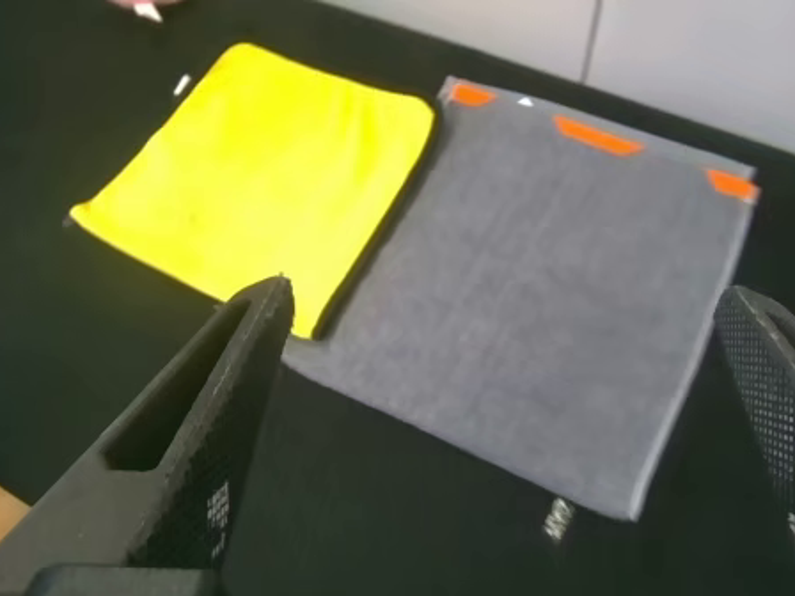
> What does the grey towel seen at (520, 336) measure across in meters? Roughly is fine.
Probably around 0.29 m.
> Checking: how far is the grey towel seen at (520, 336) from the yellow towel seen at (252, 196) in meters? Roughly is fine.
Approximately 0.30 m.
